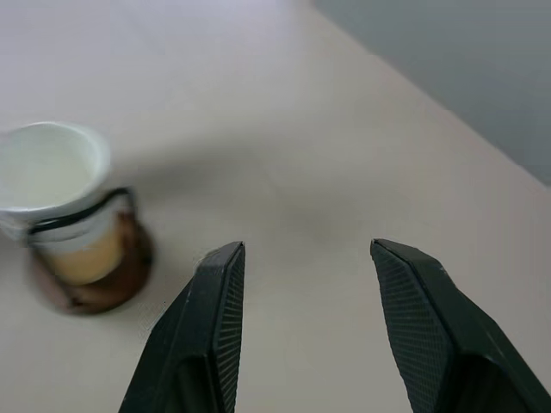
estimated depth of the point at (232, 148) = 44 cm
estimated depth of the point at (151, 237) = 34 cm
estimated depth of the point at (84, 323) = 28 cm
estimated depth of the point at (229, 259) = 8 cm
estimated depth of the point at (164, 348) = 6 cm
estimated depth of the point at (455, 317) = 6 cm
